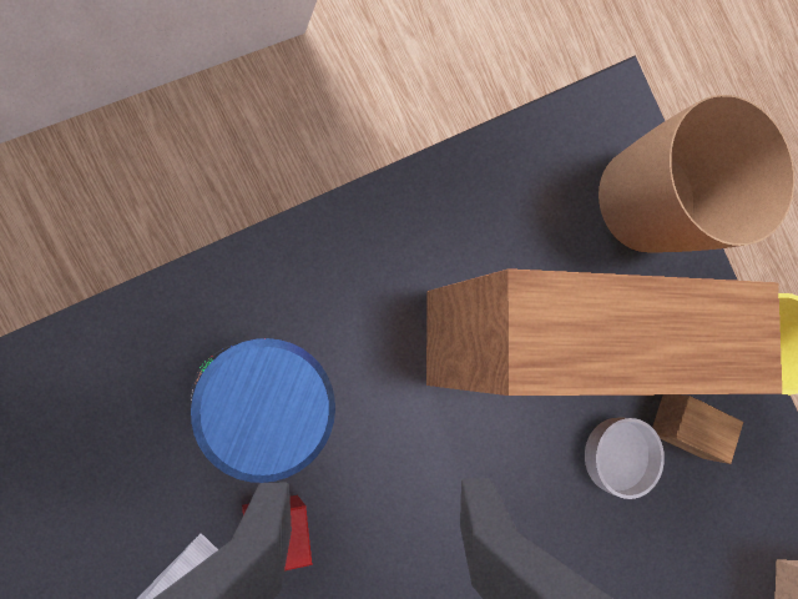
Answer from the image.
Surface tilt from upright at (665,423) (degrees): 0
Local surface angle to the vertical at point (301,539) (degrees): 88
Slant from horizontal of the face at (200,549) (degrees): 23
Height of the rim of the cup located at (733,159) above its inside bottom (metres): 0.085
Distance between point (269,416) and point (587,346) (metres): 0.168
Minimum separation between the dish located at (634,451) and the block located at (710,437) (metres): 0.004
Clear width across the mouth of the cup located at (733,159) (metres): 0.096
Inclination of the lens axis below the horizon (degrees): 72
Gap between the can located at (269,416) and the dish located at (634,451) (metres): 0.211
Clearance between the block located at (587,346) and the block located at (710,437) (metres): 0.017
